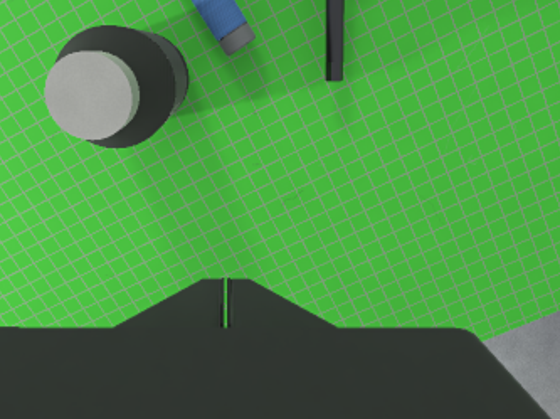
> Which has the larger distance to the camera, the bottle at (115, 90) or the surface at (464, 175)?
Out of the bottle at (115, 90) and the surface at (464, 175), the one further from the camera is the surface at (464, 175).
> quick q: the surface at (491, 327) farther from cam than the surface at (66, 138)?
Yes
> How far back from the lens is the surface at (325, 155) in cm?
The surface at (325, 155) has a depth from the camera of 27.5 cm.
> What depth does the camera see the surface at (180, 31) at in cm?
The surface at (180, 31) has a depth from the camera of 24.3 cm.
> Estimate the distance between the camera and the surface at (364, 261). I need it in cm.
The distance between the camera and the surface at (364, 261) comes out to 30.0 cm.
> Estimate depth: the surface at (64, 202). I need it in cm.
The distance between the lens and the surface at (64, 202) is 26.8 cm.
